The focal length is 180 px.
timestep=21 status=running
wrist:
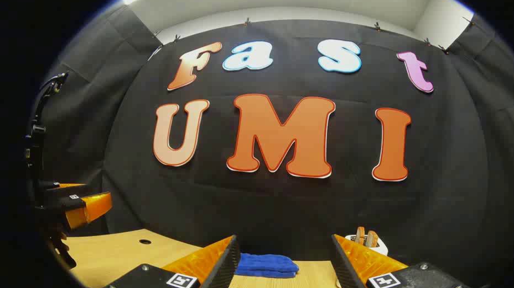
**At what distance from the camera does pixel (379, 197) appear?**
Approx. 0.428 m.

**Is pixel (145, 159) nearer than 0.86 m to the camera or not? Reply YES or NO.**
YES.

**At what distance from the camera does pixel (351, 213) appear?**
Approx. 0.448 m.

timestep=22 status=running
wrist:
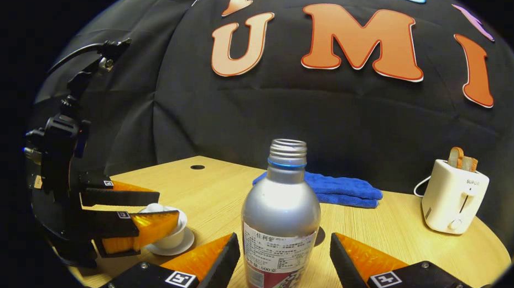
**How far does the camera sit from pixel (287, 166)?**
Approx. 0.096 m.

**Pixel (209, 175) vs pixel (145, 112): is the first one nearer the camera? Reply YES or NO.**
YES.

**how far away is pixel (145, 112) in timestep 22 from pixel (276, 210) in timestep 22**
Approx. 0.837 m.

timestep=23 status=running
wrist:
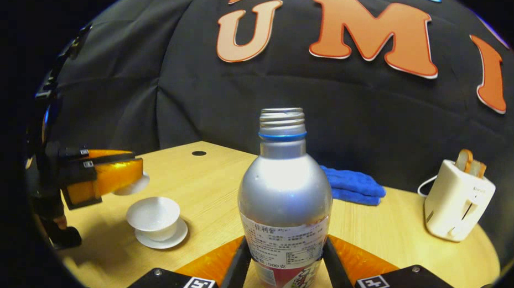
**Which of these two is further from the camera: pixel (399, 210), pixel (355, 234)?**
Pixel (399, 210).

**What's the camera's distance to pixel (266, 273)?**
Approx. 0.093 m.

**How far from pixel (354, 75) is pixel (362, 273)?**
Approx. 0.431 m.

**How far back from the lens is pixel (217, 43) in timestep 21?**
Approx. 0.700 m.

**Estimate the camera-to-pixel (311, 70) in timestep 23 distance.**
Approx. 0.401 m.

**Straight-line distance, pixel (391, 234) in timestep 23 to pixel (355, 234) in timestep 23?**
Approx. 0.076 m.

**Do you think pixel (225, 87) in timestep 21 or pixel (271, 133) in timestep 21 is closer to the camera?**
Pixel (271, 133) in timestep 21.

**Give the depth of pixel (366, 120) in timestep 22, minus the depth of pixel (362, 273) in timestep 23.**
0.325 m.

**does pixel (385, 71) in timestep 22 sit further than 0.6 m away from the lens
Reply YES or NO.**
NO.

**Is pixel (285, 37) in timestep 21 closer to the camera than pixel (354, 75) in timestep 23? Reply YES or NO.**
NO.

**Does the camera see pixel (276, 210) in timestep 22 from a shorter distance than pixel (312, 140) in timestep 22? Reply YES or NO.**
YES.

